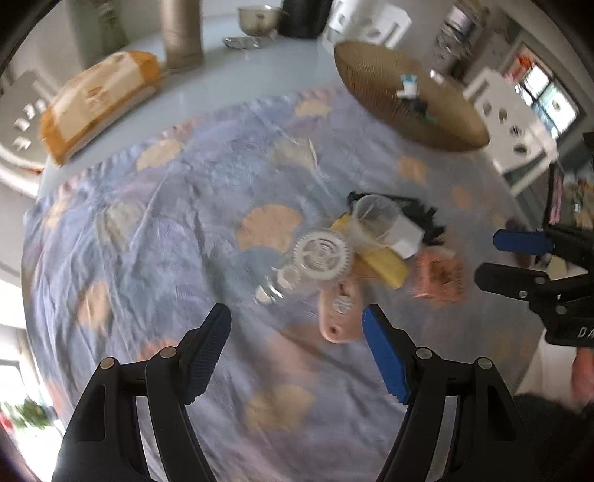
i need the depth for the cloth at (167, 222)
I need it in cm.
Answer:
Looks like 17.0 centimeters.
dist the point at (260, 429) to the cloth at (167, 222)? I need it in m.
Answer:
Around 0.179 meters, point to point.
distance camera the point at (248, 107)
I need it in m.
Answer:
I'd estimate 0.236 meters.
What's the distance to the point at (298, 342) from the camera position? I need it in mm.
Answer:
It's roughly 156 millimeters from the lens.
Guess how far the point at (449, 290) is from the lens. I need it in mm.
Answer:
Maybe 170 millimeters.
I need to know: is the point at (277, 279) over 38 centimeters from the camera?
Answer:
no
